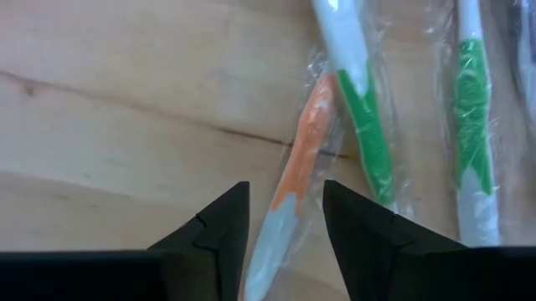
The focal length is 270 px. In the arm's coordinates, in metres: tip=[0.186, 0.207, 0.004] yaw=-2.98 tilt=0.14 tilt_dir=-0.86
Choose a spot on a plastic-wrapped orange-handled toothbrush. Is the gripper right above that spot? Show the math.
Plastic-wrapped orange-handled toothbrush: at (274, 239)
Going straight down, the gripper lands at: (292, 184)
Gap right in the picture ≈ -0.008 m
Gap up in the picture ≈ -0.025 m
Picture right, in the arm's axes = (cos(yaw), sin(yaw)) = (cos(-2.98), sin(-2.98)) = (-0.987, -0.161)
Picture up, in the arm's axes = (-sin(yaw), cos(yaw)) = (0.161, -0.987)
Move = gap right × picture right + gap up × picture up = -0.008 × (-0.987, -0.161) + (-0.025) × (0.161, -0.987) = (0.004, 0.026) m
Goal = tip + move = (0.186, 0.207) + (0.004, 0.026) = (0.190, 0.233) m
Distance to move = √(0.004² + 0.026²) = 0.026 m
Lined up (within 0.02 m)? 0.026 ≥ 0.02, so no
